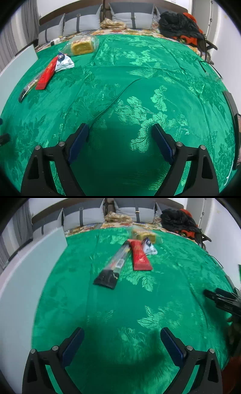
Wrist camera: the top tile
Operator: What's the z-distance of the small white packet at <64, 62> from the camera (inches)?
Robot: Roughly 7.9 in from the viewpoint.
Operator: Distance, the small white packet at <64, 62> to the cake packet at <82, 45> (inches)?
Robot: Around 3.3 in.
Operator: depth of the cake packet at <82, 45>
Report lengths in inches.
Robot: Roughly 9.3 in from the viewpoint.
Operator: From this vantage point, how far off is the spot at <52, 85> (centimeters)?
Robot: Roughly 17.6 cm.
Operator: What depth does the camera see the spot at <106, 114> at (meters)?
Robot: About 0.131 m.
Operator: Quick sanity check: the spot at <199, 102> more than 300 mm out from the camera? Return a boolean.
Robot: false
